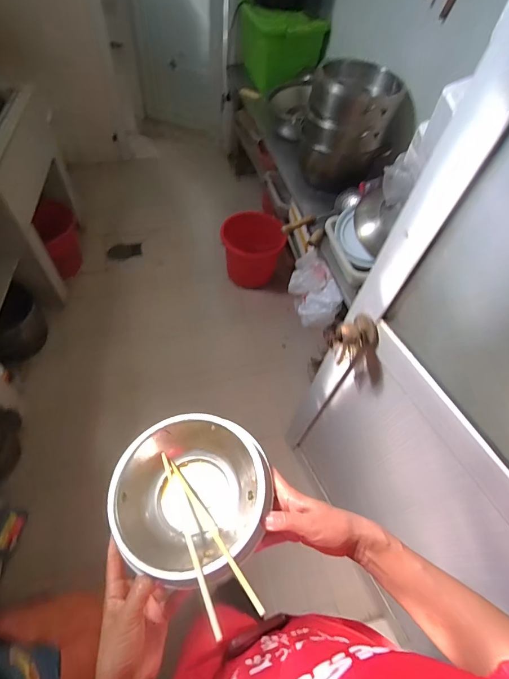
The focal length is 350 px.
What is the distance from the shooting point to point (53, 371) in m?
1.539

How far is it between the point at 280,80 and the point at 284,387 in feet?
5.177

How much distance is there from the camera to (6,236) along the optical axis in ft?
4.269

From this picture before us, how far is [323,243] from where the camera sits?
1.303 metres

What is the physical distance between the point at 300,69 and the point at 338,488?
197.2 cm

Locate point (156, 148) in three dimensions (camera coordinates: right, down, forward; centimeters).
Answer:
(-69.3, -135.0, 252.5)

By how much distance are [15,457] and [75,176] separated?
160.4 centimetres

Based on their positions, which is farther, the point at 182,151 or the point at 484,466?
the point at 182,151

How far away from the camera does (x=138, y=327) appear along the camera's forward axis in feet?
6.192

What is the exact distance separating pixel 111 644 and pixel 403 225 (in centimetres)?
65.2

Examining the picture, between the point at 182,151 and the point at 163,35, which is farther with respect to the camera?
the point at 182,151

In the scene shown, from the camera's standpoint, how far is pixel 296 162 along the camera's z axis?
60.01 inches

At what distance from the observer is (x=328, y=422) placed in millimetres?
1052

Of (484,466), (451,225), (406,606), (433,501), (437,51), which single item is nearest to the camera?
(406,606)

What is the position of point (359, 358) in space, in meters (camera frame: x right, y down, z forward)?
(0.237, 0.045, 0.802)

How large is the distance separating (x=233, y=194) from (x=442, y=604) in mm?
2670

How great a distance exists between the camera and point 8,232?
4.277 ft

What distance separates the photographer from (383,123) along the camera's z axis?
4.180ft

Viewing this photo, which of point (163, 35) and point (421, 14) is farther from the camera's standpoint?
point (163, 35)

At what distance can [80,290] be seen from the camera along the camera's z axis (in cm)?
175.5

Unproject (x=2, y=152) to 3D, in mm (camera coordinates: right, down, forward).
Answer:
(-909, -672, 1267)

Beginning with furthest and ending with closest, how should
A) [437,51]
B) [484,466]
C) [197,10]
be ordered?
[197,10], [437,51], [484,466]

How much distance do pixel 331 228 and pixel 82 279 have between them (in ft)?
4.212
